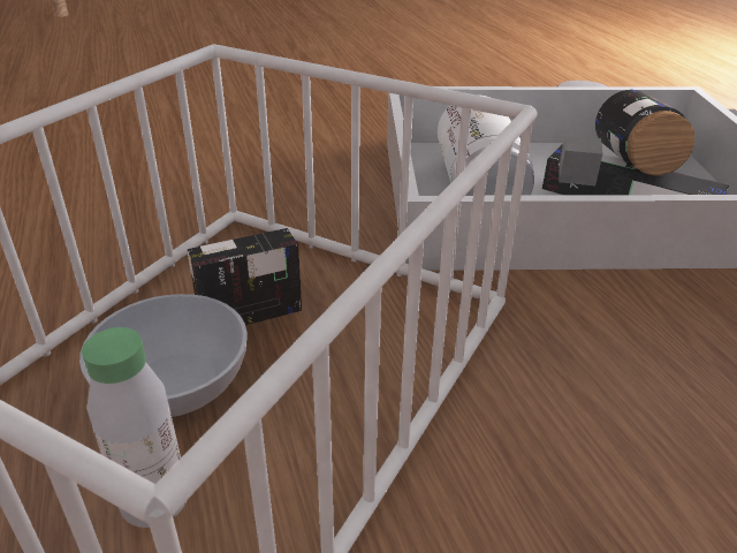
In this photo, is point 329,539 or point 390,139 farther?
point 390,139

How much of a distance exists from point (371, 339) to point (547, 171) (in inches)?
19.38

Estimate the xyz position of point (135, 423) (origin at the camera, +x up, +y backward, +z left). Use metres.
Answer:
(-0.079, -0.356, 0.125)

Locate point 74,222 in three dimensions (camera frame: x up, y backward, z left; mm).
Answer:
(56, -699, 310)

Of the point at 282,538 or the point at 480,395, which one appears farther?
the point at 480,395

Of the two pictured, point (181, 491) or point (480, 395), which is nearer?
point (181, 491)

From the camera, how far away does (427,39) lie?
1272 mm

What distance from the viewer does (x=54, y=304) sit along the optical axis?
0.58 m

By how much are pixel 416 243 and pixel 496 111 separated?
203mm

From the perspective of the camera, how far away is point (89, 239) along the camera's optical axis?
0.67 meters

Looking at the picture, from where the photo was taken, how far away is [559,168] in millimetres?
745

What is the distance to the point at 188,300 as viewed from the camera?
525mm

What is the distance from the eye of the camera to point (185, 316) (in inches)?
20.85

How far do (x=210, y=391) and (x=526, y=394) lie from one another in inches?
9.22

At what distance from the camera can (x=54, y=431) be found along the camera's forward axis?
22.9cm

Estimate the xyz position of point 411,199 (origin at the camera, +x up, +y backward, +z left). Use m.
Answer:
(0.069, -0.595, -0.039)

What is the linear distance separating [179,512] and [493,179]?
436 millimetres

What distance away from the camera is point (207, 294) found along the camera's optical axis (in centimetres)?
53.1

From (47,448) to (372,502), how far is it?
23.1 centimetres

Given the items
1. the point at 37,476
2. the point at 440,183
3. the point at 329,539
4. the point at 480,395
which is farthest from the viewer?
the point at 440,183

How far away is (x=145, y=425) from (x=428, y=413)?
0.648 ft

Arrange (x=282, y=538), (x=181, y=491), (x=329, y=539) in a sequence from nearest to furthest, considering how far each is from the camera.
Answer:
(x=181, y=491) < (x=329, y=539) < (x=282, y=538)

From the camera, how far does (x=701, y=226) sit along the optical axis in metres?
0.62
